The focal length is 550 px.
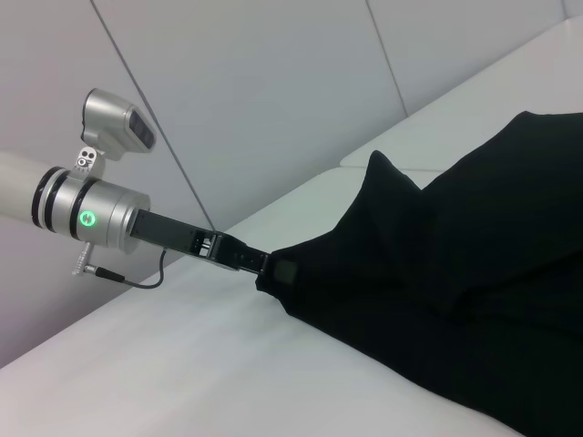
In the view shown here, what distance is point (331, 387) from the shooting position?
392 millimetres

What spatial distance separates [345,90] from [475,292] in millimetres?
585

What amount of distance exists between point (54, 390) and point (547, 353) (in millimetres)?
485

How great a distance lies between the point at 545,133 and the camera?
0.630 m

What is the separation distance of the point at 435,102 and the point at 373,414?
2.408 feet

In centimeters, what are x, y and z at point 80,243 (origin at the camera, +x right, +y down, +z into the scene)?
(-30.8, 3.3, 79.1)

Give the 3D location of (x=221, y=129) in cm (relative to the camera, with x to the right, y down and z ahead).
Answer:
(-11.6, -14.0, 85.1)

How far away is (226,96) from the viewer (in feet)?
2.774

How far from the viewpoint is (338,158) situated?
0.948 meters

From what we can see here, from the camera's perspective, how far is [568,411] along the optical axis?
0.940 feet

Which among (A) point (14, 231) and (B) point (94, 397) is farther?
(A) point (14, 231)

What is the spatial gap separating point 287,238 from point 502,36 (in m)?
0.651

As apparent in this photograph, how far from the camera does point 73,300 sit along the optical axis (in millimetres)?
798

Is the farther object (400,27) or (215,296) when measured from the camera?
(400,27)

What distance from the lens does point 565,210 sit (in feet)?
1.535

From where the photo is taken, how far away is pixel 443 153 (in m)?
0.728

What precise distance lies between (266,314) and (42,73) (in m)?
0.467

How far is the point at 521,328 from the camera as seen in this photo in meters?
0.359

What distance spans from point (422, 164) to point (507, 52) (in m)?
0.479

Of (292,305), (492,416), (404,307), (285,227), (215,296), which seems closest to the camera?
(492,416)

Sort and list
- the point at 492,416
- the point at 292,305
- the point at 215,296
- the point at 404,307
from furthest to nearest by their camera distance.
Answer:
the point at 215,296, the point at 292,305, the point at 404,307, the point at 492,416

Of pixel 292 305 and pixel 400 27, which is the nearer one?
pixel 292 305

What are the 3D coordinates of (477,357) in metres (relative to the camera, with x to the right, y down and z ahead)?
(0.115, 0.087, 0.352)
